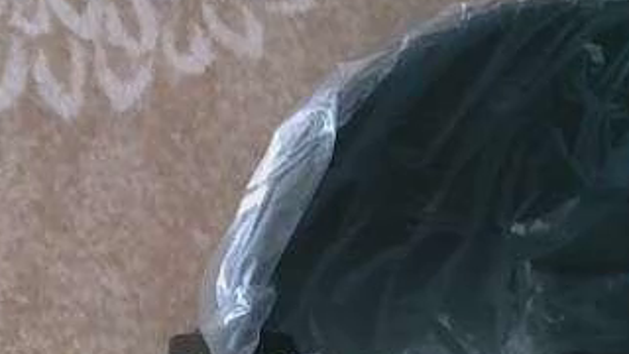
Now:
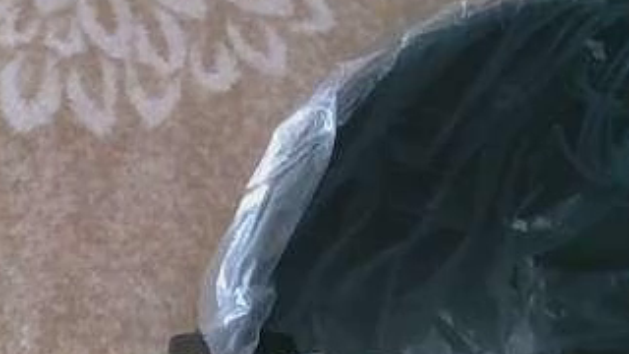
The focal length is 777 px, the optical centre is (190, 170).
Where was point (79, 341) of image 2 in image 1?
[41, 333]
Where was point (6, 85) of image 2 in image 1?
out of view
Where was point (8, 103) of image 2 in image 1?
out of view
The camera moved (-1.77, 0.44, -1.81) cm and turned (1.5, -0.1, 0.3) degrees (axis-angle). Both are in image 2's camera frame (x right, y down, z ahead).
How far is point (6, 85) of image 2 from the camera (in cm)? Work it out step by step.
Match in image 1: out of view, so can't triangulate
Estimated depth ≈ 51.0 cm
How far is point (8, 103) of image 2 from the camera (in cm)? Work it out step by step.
Match in image 1: out of view, so can't triangulate
Estimated depth ≈ 50.7 cm
